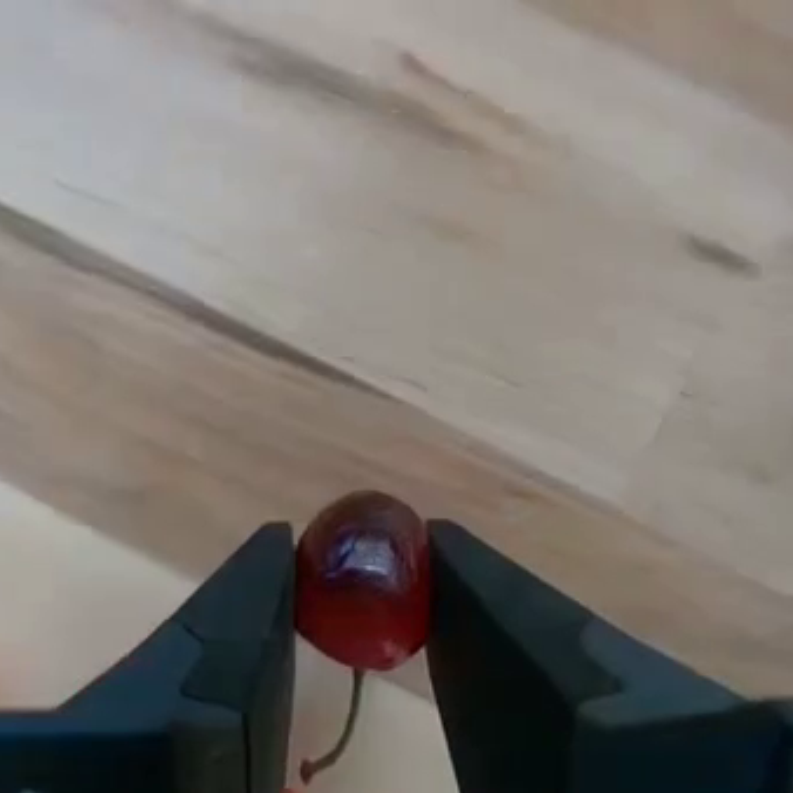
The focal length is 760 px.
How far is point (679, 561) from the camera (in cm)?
11.4
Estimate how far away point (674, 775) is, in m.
0.046
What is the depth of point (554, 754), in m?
0.062
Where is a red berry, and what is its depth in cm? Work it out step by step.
Pixel: (364, 552)
Endpoints: (363, 491), (363, 667)
Size in the image = 667 - 491 = 176 px
Real size ≈ 2.3 cm
Distance from the camera = focal length · real size / size in the image = 760 · 2.3 / 176 = 9.9 cm
